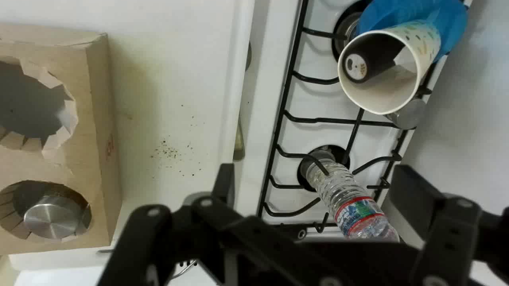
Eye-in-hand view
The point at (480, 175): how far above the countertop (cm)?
5.4 cm.
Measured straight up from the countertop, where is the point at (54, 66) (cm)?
7.7 cm.
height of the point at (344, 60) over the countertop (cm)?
3.6 cm.
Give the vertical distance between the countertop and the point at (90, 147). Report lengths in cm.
7.7 cm.
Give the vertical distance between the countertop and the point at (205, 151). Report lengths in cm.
0.0 cm.
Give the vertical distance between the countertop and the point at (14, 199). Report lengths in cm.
7.2 cm.
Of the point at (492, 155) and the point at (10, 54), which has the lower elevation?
The point at (492, 155).
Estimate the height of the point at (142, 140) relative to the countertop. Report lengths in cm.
0.0 cm.
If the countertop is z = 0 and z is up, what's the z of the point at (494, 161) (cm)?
6.1 cm.
